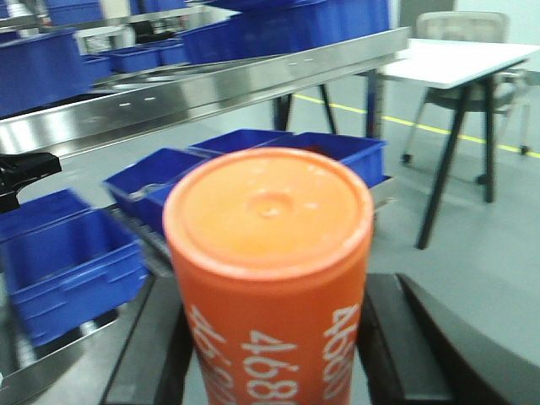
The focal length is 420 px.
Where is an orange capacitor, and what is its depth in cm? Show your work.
Position in the image: (268, 219)
Edge pixels: (176, 276), (364, 276)
Apparent span = 364 - 176 = 188 px
Actual span ≈ 3.8 cm
Depth = focal length · actual span / apparent span = 420 · 3.8 / 188 = 8.5 cm
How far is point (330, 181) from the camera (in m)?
0.093
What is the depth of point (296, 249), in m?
0.078
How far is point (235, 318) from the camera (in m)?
0.079
